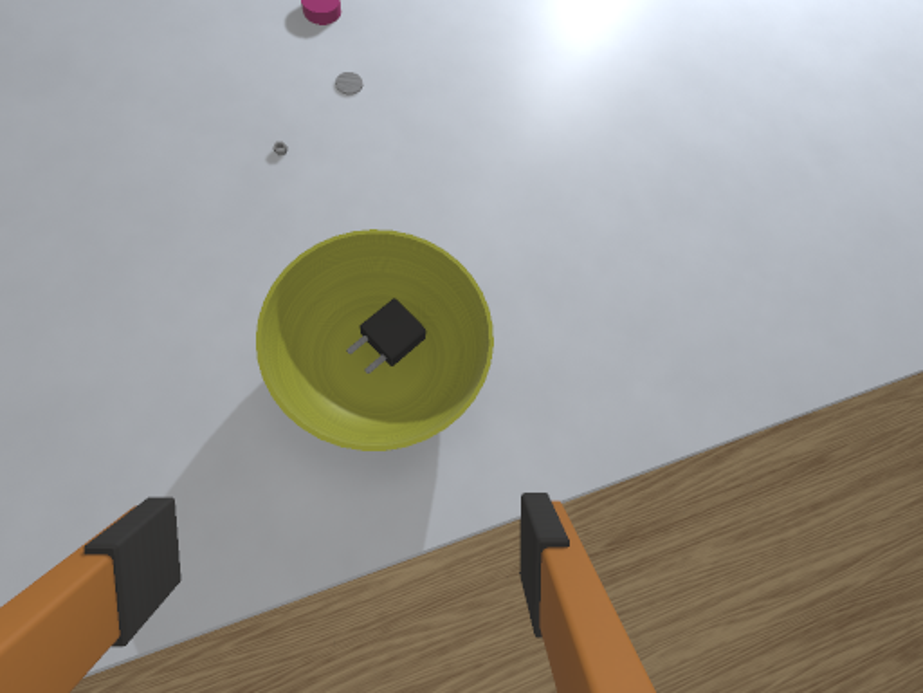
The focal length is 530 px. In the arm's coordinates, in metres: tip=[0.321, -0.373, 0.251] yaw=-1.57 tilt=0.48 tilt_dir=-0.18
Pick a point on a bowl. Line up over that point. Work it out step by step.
Bowl: pixel (328, 327)
Spot straight below the gripper: (381, 530)
Offset right in the picture: about -0.043 m
Offset up in the picture: about 0.138 m
Picture right, in the arm's axes = (cos(yaw), sin(yaw)) = (cos(-1.57), sin(-1.57)) = (0.001, -1.000)
Picture up, in the arm's axes = (-sin(yaw), cos(yaw)) = (1.000, 0.001)
Move = offset right * picture right + offset up * picture up = -0.043 * (0.001, -1.000) + 0.138 * (1.000, 0.001) = (0.138, 0.043) m
Goal = tip + move = (0.321, -0.373) + (0.138, 0.043) = (0.459, -0.330) m
Length of the move = sqrt(0.138^2 + 0.043^2) = 0.145 m
Lined up to begin with (within 0.02 m)? 0.145 >= 0.02, so no
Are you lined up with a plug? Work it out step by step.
Plug: pixel (390, 334)
Spot straight below the gripper: (381, 530)
Offset right in the picture: about 0.001 m
Offset up in the picture: about 0.127 m
Picture right, in the arm's axes = (cos(yaw), sin(yaw)) = (cos(-1.57), sin(-1.57)) = (0.001, -1.000)
Picture up, in the arm's axes = (-sin(yaw), cos(yaw)) = (1.000, 0.001)
Move = offset right * picture right + offset up * picture up = 0.001 * (0.001, -1.000) + 0.127 * (1.000, 0.001) = (0.127, -0.001) m
Goal = tip + move = (0.321, -0.373) + (0.127, -0.001) = (0.448, -0.374) m
Length of the move = sqrt(0.127^2 + (-0.001)^2) = 0.127 m
Lined up (within 0.02 m)? 0.127 >= 0.02, so no
